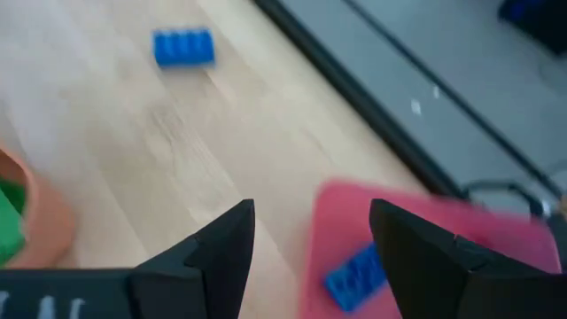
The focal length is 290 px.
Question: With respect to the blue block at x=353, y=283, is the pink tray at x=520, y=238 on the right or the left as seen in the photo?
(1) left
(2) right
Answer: (2) right

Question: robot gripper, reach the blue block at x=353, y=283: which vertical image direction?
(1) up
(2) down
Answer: (2) down

